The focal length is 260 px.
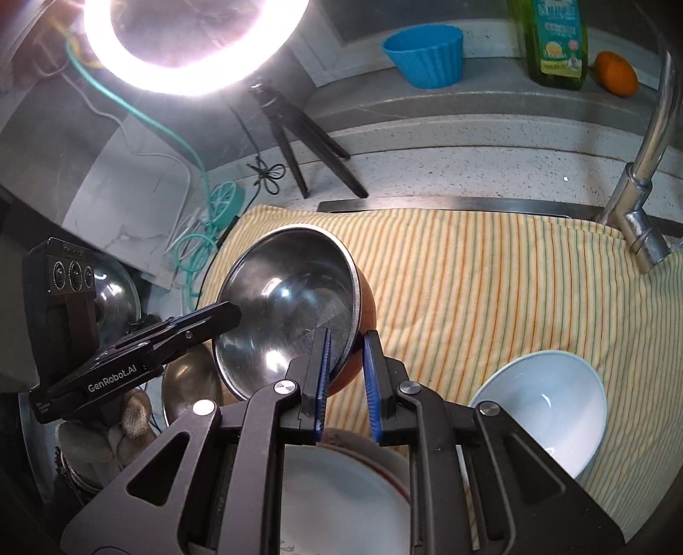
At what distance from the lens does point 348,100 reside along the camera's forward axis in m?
0.345

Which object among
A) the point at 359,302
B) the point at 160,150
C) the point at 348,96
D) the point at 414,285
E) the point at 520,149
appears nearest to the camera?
the point at 359,302

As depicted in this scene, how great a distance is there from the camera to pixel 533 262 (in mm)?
199

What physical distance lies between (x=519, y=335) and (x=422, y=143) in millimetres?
290

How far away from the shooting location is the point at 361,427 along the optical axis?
0.710 ft

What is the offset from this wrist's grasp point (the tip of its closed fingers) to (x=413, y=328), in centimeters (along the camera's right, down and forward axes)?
(6.3, 1.6, 10.1)

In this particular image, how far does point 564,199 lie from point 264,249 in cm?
33.3

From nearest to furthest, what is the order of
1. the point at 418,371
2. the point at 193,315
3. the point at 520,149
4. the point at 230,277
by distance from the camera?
the point at 193,315
the point at 230,277
the point at 418,371
the point at 520,149

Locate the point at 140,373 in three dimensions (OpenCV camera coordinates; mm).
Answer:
(-102, 52, 96)

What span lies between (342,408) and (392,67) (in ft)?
1.596

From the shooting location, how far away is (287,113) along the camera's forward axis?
26.4 cm

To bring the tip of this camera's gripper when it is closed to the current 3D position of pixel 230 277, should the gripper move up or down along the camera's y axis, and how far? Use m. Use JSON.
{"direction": "up", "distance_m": 0.031}

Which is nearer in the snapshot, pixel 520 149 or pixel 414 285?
pixel 414 285

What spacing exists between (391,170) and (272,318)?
283 millimetres

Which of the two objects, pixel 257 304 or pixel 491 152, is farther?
pixel 491 152

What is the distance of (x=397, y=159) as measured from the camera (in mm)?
366

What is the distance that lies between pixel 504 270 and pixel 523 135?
20.8 cm

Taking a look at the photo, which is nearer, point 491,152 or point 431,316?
point 431,316

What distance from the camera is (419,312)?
0.768 feet

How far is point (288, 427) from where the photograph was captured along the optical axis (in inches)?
2.57

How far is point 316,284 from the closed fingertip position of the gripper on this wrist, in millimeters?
54

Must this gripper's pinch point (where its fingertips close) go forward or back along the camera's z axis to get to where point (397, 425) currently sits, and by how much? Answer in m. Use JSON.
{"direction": "back", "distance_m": 0.063}

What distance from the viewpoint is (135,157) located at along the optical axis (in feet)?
1.375

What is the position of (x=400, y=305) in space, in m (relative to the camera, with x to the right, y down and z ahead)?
(0.055, 0.033, 0.245)

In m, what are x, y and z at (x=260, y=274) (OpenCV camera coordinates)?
(-0.058, 0.003, 0.180)

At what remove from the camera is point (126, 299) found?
1.738 ft

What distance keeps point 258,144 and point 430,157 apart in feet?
1.061
